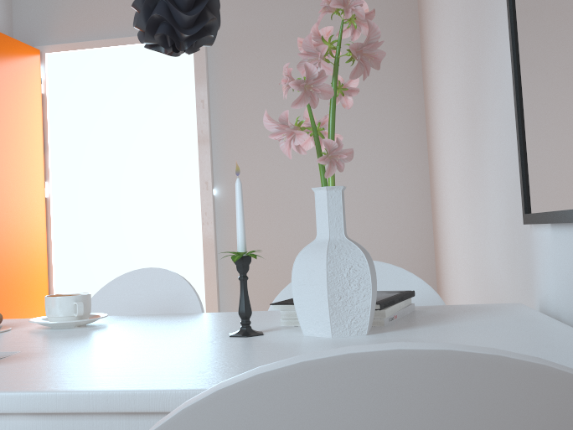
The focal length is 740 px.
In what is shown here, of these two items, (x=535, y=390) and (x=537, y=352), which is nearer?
(x=535, y=390)

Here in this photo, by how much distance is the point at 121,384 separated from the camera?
87cm

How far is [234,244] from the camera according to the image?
154 inches

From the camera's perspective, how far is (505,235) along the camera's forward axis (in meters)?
1.86

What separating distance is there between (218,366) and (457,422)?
0.55 m

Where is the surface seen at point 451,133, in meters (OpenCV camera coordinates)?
(0.61, -0.30, 2.81)

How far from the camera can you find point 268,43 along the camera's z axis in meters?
3.93

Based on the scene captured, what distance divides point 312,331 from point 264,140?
278cm

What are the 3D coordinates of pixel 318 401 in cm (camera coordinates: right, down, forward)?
(2, 11, 45)

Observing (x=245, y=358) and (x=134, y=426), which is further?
(x=245, y=358)

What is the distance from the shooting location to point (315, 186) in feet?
12.7

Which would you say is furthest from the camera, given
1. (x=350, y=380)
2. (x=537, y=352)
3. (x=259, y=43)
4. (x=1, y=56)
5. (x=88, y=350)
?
(x=259, y=43)

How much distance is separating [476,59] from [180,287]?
1050 mm

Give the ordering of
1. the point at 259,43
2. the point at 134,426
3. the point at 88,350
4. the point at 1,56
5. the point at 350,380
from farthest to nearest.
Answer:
the point at 259,43
the point at 1,56
the point at 88,350
the point at 134,426
the point at 350,380

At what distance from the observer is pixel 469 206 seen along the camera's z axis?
245 centimetres

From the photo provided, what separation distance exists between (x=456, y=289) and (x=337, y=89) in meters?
1.88

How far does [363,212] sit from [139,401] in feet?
10.1

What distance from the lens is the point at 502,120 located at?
180 centimetres

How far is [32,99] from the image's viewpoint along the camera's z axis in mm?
3891

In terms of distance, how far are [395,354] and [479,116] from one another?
1791 mm

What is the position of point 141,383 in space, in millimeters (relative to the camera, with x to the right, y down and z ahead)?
(-171, 198, 868)

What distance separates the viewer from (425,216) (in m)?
3.82

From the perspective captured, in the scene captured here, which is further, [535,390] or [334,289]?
[334,289]
